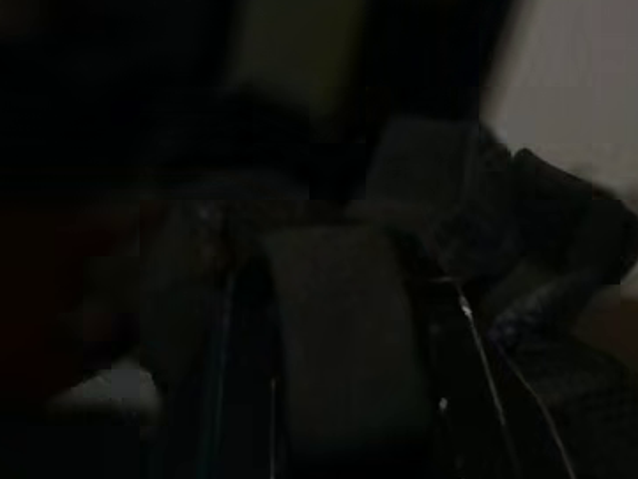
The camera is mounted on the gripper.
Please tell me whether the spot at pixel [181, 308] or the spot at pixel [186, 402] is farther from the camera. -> the spot at pixel [181, 308]
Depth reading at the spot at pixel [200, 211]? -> approx. 4.9 inches
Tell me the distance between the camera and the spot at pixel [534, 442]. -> approx. 3.0 inches
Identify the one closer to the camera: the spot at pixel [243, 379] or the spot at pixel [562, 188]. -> the spot at pixel [243, 379]
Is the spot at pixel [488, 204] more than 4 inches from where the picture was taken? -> yes
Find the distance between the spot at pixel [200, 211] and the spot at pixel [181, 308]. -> approx. 0.7 inches
